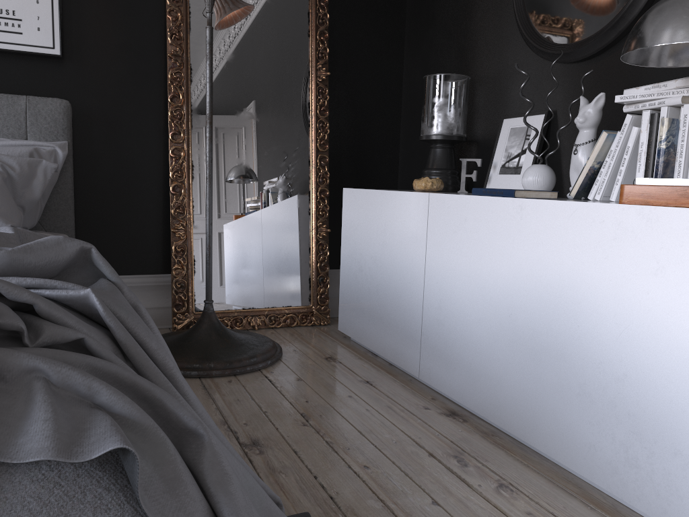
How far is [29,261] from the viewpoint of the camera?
4.15ft

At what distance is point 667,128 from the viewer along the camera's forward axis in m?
1.85

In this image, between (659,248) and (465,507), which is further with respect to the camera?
(465,507)

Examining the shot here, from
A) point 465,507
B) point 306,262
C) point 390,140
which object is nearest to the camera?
point 465,507

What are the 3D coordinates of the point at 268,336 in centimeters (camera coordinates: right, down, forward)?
(-45, 39, 351)

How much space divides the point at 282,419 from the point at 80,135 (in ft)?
6.79

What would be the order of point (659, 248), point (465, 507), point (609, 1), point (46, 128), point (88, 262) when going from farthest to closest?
point (46, 128), point (609, 1), point (465, 507), point (659, 248), point (88, 262)

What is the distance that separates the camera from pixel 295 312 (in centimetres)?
375

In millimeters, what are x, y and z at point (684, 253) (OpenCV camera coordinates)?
(863, -43, 1513)

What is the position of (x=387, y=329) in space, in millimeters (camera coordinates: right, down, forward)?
(214, 296, 2986)

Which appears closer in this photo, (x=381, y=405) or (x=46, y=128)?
(x=381, y=405)

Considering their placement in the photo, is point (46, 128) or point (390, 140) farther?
point (390, 140)

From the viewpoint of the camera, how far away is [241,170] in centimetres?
358

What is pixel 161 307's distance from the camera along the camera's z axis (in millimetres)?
3607

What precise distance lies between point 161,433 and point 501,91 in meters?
2.68

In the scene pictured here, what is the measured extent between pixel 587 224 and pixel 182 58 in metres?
2.53

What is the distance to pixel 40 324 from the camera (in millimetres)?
1092

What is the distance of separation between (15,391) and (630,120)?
1.95m

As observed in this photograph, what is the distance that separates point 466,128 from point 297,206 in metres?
1.12

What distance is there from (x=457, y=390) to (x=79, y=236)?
2293 mm

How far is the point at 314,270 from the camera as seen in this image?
3788mm

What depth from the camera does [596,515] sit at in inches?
67.1

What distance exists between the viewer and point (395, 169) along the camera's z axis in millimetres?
4150
